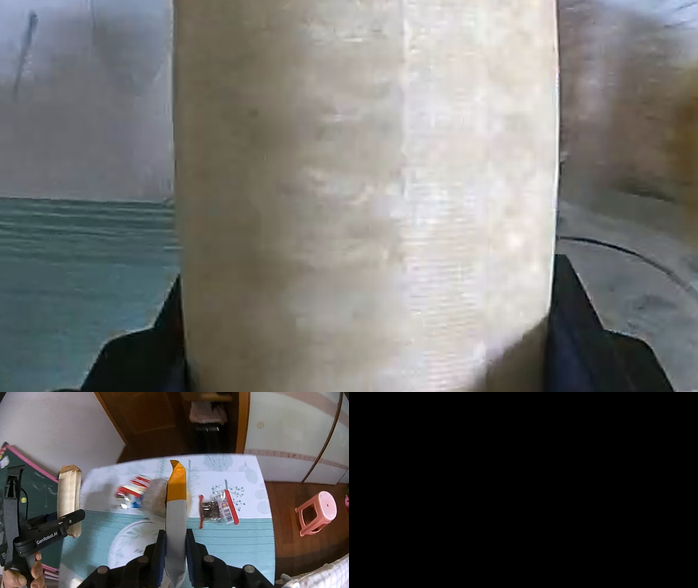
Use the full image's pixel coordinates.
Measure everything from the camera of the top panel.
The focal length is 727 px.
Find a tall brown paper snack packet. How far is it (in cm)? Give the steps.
Location: (367, 143)
Endpoints: (174, 166), (556, 153)
Span in pixels = sqrt((556 - 174)^2 + (166 - 153)^2) = 382 px
Real span ≈ 5.1 cm
Distance = focal length * real span / span in pixels = 727 * 5.1 / 382 = 9.7 cm
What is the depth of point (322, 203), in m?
0.090
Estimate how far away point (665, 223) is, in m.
0.282
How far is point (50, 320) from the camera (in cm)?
27.6
